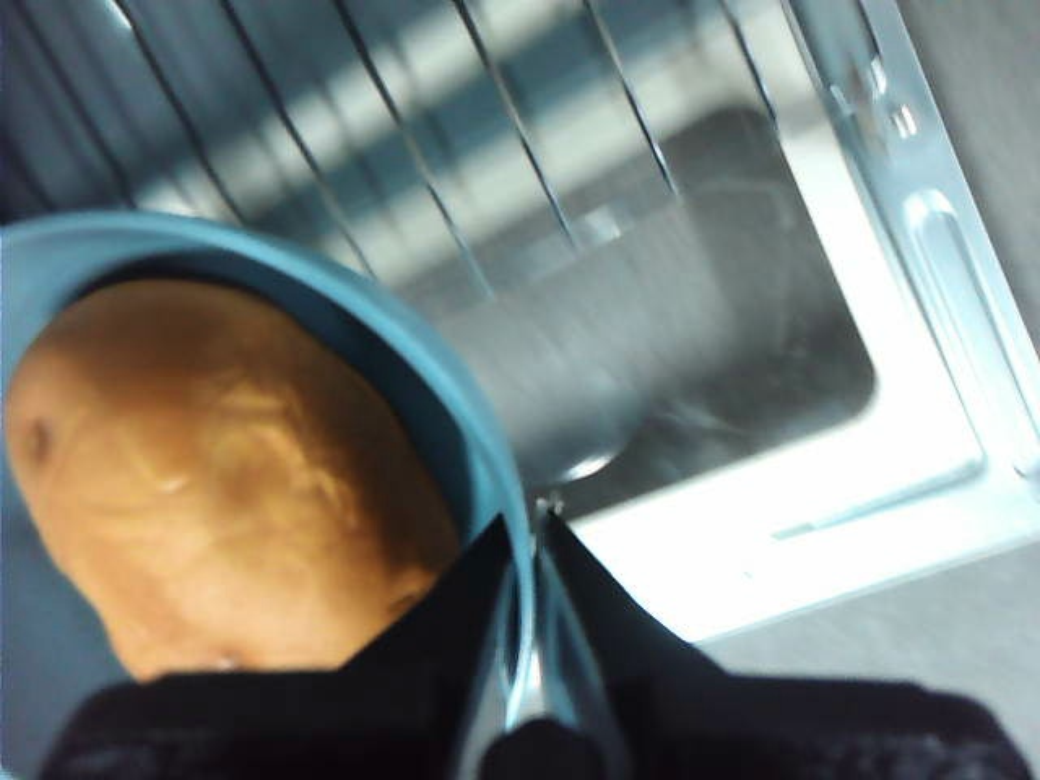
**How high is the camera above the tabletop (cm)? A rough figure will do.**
24 cm.

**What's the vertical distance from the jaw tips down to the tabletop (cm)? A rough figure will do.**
12 cm.

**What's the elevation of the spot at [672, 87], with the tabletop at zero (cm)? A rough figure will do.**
0 cm.

